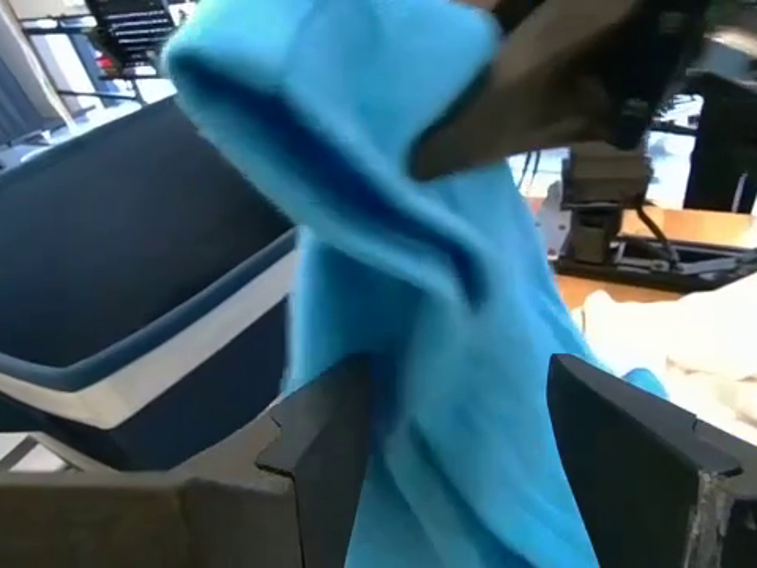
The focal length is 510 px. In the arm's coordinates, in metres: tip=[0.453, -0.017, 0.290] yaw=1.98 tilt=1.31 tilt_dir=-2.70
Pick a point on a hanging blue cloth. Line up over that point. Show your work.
Hanging blue cloth: pixel (428, 316)
Spot straight below the gripper: (447, 378)
Gap right in the image ~ -0.002 m
Gap up in the image ~ 0.002 m
Image right, in the arm's axes = (cos(yaw), sin(yaw)) = (cos(1.98), sin(1.98)) = (-0.398, 0.917)
Image up, in the arm's axes = (-sin(yaw), cos(yaw)) = (-0.917, -0.398)
Move = gap right * image right + gap up * image up = -0.002 * (-0.398, 0.917) + 0.002 * (-0.917, -0.398) = (-0.001, -0.003) m
Target = tip + move = (0.453, -0.017) + (-0.001, -0.003) = (0.452, -0.020) m
Length of the move = sqrt((-0.001)**2 + (-0.003)**2) = 0.003 m
Lined up already (within 0.02 m)? 0.003 < 0.02, so yes
